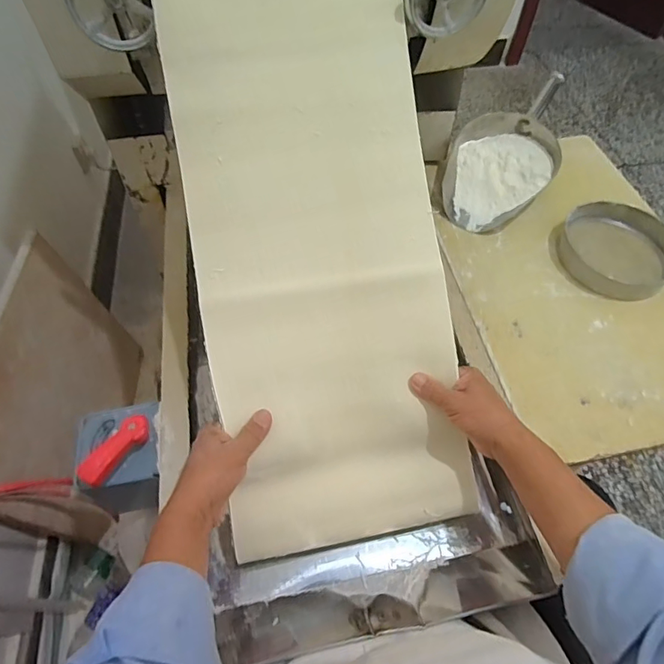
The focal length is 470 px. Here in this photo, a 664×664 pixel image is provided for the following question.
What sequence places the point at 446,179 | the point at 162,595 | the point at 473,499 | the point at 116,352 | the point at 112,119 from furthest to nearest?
the point at 116,352 → the point at 446,179 → the point at 112,119 → the point at 473,499 → the point at 162,595

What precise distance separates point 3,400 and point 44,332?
0.523 feet

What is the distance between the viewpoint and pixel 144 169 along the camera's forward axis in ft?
2.463

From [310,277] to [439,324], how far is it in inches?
5.92

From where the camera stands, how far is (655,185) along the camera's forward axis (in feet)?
5.563

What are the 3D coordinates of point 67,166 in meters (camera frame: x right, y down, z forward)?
(-0.684, -0.432, 1.190)

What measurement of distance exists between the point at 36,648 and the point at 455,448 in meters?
0.786

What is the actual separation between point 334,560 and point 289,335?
25.8 centimetres

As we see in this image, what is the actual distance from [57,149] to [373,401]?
110.6 centimetres

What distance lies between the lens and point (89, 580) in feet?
3.096

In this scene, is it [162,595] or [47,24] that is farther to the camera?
[47,24]

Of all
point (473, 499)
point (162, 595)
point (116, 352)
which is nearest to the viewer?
point (162, 595)

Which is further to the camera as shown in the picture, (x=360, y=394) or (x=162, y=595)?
(x=360, y=394)

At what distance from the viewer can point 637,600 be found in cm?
35.4

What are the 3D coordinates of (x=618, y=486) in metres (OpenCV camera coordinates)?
(0.672, 0.358, 1.143)

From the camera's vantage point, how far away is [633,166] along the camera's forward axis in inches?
68.78

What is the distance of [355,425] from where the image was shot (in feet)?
1.744

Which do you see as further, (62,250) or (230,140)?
(62,250)

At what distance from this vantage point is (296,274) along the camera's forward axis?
515 mm

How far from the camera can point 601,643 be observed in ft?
1.200

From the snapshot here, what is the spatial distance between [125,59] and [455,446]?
23.42 inches

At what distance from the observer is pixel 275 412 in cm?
50.7

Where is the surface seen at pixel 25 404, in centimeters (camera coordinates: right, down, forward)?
(-52.5, 12.2, 82.9)
